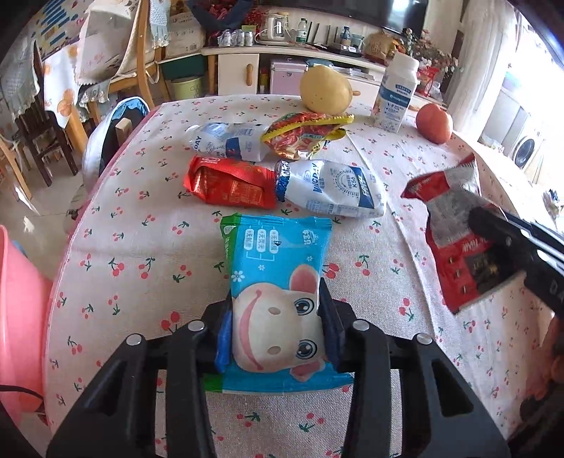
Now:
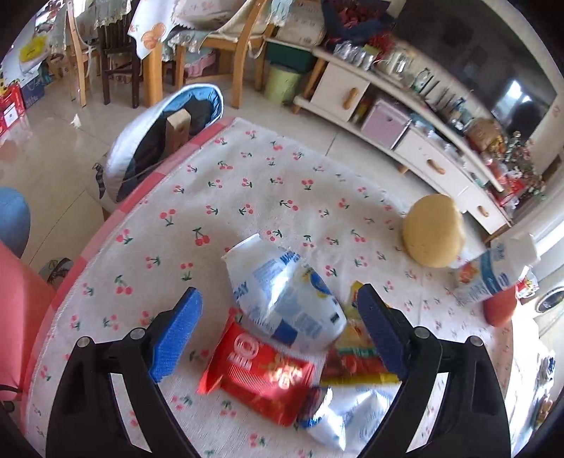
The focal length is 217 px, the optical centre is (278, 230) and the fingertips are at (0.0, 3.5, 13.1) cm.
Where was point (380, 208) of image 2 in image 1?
[282, 101]
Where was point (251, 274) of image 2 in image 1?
[200, 131]
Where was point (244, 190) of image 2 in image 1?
[184, 123]
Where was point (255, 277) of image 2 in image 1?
[202, 131]
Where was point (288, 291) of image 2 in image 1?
[226, 129]
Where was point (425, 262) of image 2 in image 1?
[327, 109]
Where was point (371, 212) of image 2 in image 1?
[276, 105]
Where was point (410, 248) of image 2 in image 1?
[312, 106]
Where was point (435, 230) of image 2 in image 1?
[317, 83]
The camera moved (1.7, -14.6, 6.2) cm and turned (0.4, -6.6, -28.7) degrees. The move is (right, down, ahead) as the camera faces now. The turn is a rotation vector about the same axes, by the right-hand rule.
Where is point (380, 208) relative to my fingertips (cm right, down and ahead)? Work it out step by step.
In image 1: (282, 101)
Lens distortion: too large to triangulate
Estimated depth ≈ 24.5 cm
Right of the camera ≈ 12.5 cm
Down from the camera ≈ -2.7 cm
From the fingertips = (right, down, depth) − fingertips = (12.5, -2.7, 24.5) − (0.0, 3.5, 13.1) = (12.5, -6.2, 11.4) cm
Between the fingers? no
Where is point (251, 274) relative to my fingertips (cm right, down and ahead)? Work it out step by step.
In image 1: (200, 131)
Lens distortion: too large to triangulate
Estimated depth ≈ 13.7 cm
Right of the camera ≈ -1.8 cm
Down from the camera ≈ 2.9 cm
From the fingertips = (right, down, depth) − fingertips = (-1.8, 2.9, 13.7) − (0.0, 3.5, 13.1) = (-1.8, -0.6, 0.6) cm
Between the fingers? maybe
